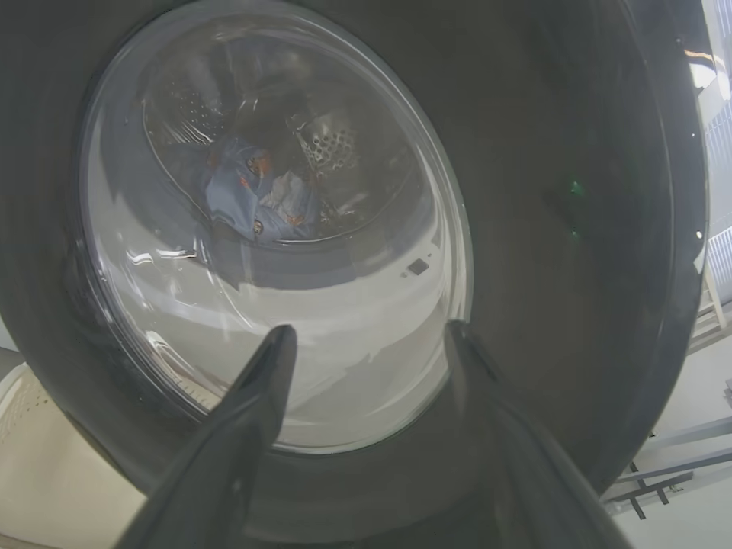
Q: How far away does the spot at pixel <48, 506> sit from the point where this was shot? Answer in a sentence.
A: That's 43.5 cm.
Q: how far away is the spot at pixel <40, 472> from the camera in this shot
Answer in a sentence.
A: The depth is 44.8 cm.
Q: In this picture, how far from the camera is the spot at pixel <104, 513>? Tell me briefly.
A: Approximately 46.7 cm.
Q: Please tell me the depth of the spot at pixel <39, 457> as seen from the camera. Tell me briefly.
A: Roughly 45.4 cm from the viewpoint.
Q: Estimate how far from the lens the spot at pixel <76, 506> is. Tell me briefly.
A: Somewhere near 45.3 cm.
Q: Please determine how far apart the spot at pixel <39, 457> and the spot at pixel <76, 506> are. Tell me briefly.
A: approx 7.5 cm
